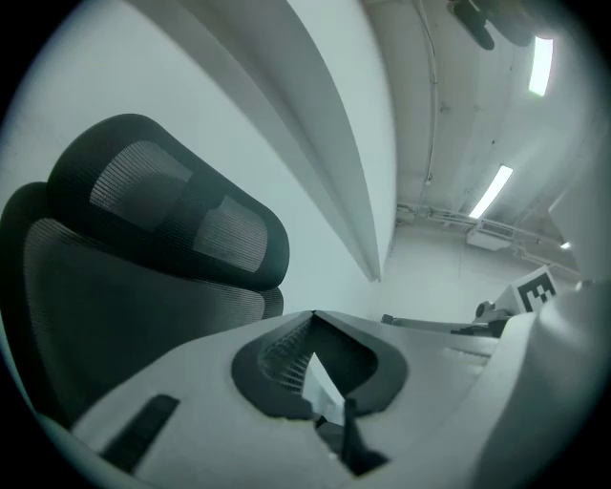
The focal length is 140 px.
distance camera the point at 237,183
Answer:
29.9 centimetres
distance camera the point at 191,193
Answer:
18.0 centimetres
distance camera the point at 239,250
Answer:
25.2 centimetres
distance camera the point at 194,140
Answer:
20.0 centimetres
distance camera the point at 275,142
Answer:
36.6 centimetres
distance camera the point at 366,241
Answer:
120.4 centimetres
